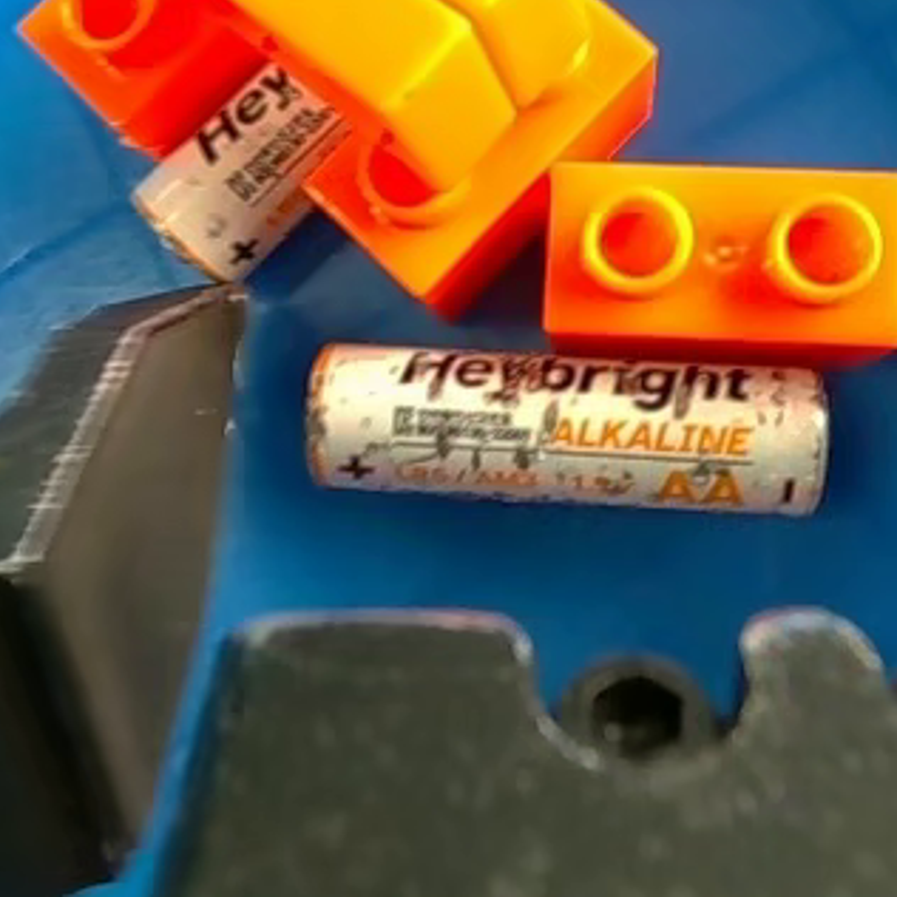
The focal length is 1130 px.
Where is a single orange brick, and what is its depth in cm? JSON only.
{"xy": [730, 262], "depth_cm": 9.7}
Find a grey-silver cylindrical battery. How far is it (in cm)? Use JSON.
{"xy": [571, 432], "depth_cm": 10.1}
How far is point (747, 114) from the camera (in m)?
0.12
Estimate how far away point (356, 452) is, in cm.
10.4
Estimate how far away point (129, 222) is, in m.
0.12
